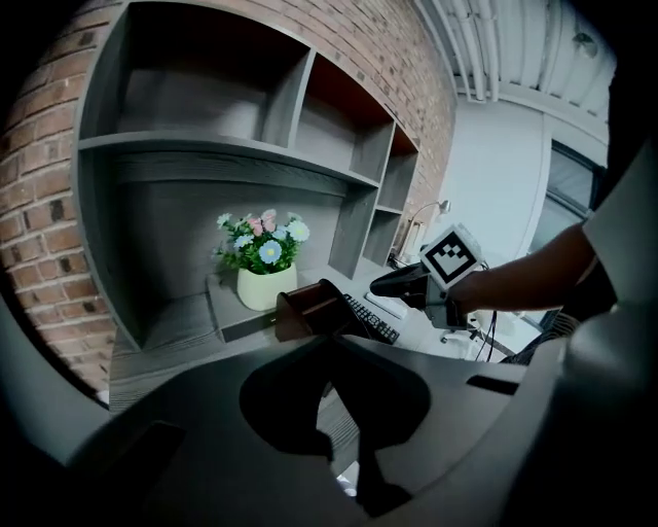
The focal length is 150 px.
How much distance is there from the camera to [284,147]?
22.2cm

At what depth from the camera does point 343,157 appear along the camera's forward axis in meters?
0.456

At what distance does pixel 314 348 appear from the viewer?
0.280 feet

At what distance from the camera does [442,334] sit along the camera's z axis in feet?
4.233

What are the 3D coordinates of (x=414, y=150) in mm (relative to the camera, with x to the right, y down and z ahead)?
(359, -457, 508)

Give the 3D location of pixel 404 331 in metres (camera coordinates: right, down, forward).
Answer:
(0.213, 0.193, 0.382)

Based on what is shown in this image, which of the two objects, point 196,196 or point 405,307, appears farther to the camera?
point 405,307

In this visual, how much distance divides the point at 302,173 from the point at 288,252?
0.734 ft

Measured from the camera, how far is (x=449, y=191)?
4.718 feet

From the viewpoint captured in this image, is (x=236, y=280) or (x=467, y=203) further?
(x=467, y=203)

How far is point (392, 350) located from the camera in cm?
7.2

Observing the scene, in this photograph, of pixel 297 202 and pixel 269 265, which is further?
pixel 297 202

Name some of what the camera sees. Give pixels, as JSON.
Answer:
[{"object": "brick wall", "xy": [42, 206]}]

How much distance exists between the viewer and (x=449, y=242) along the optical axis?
6.82 inches

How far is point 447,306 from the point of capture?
0.204m

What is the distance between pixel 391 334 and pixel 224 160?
53.1 cm

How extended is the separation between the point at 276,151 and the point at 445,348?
1.841m

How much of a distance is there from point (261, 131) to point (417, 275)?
1.405ft
